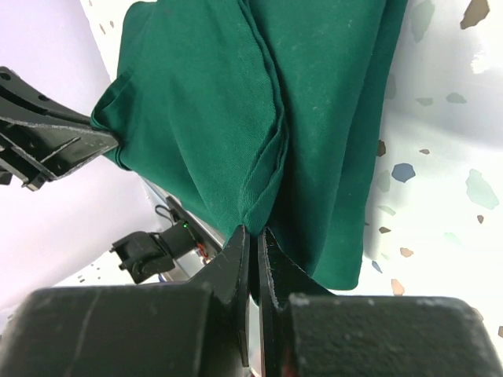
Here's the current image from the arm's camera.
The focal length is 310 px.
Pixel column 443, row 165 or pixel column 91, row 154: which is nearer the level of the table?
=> It's pixel column 443, row 165.
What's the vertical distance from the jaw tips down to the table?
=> I'd estimate 3.9 inches.
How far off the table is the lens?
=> It's 6.2 inches up.
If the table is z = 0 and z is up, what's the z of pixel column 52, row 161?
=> Its height is 6.3 inches.
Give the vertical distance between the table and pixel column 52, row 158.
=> It's 6.2 inches up.
